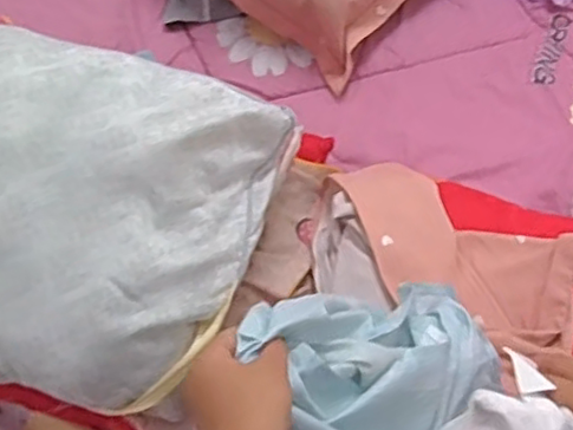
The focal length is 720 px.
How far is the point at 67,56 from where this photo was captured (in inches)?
30.69

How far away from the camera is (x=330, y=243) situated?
864mm

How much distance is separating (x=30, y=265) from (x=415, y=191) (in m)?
0.41

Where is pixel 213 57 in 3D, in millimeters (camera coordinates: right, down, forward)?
(-107, -235, 1080)

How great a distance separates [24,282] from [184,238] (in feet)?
0.48

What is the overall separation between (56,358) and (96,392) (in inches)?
1.99

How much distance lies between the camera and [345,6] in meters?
0.95

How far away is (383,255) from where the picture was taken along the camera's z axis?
31.75 inches

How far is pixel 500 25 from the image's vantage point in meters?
1.02

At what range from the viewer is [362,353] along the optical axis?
57.5cm

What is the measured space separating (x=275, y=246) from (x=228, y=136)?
184 mm

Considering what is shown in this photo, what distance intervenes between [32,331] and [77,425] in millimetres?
206

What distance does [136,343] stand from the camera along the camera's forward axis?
2.361ft

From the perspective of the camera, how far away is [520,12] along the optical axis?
3.376ft

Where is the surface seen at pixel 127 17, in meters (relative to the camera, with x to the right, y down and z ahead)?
(-0.241, -0.304, 1.123)

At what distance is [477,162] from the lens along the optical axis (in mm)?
929

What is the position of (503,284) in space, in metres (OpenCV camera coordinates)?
(0.246, 0.078, 0.809)
